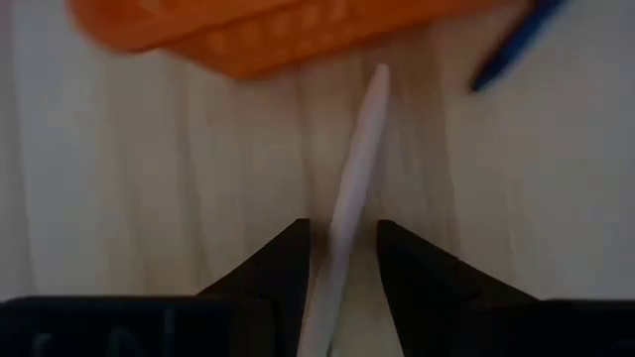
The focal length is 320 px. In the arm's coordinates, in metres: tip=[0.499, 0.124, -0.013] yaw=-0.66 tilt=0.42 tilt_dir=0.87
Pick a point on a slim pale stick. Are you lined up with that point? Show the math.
Slim pale stick: at (349, 202)
Going straight down, the gripper lands at: (349, 237)
Error right in the picture ≈ -0.001 m
Error up in the picture ≈ 0.012 m
Picture right, in the arm's axes = (cos(yaw), sin(yaw)) = (cos(-0.66), sin(-0.66)) = (0.790, -0.613)
Picture up, in the arm's axes = (-sin(yaw), cos(yaw)) = (0.613, 0.790)
Move = error right × picture right + error up × picture up = -0.001 × (0.790, -0.613) + 0.012 × (0.613, 0.790) = (0.007, 0.010) m
New position = tip + move = (0.499, 0.124) + (0.007, 0.010) = (0.506, 0.134) m
Distance to move = √(0.007² + 0.010²) = 0.012 m
Lined up (within 0.02 m)? 0.012 < 0.02, so yes
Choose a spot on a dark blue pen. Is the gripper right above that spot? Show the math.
Dark blue pen: at (516, 45)
Going straight down, the gripper lands at: (349, 237)
Error right in the picture ≈ 0.053 m
Error up in the picture ≈ 0.061 m
Picture right, in the arm's axes = (cos(yaw), sin(yaw)) = (cos(-0.66), sin(-0.66)) = (0.790, -0.613)
Picture up, in the arm's axes = (-sin(yaw), cos(yaw)) = (0.613, 0.790)
Move = error right × picture right + error up × picture up = 0.053 × (0.790, -0.613) + 0.061 × (0.613, 0.790) = (0.079, 0.016) m
New position = tip + move = (0.499, 0.124) + (0.079, 0.016) = (0.578, 0.140) m
Distance to move = √(0.079² + 0.016²) = 0.081 m
Lined up (within 0.02 m)? 0.081 ≥ 0.02, so no
